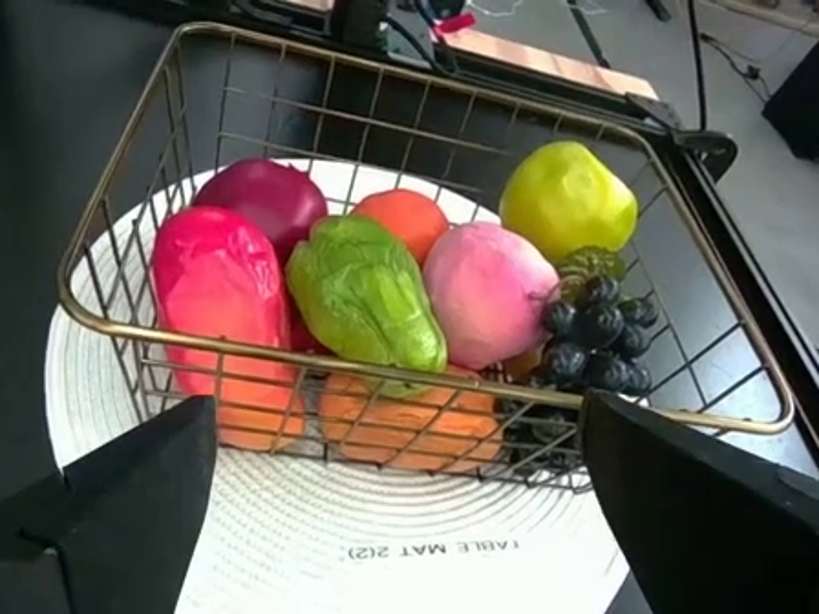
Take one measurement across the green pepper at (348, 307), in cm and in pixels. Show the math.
Real size ≈ 5.6 cm
Opposite edges: (306, 323), (421, 281)
Apparent size = √((421 - 306)² + (323 - 281)²) = 122 px
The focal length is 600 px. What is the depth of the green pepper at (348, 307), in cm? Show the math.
Depth = focal length × real size / apparent size = 600 × 5.6 / 122 = 27.5 cm
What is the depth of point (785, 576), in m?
0.063
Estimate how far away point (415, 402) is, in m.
0.272
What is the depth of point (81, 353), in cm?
31.1
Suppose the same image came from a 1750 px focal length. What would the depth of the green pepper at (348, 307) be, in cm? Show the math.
Depth = focal length × real size / apparent size = 1750 × 5.6 / 122 = 80.3 cm
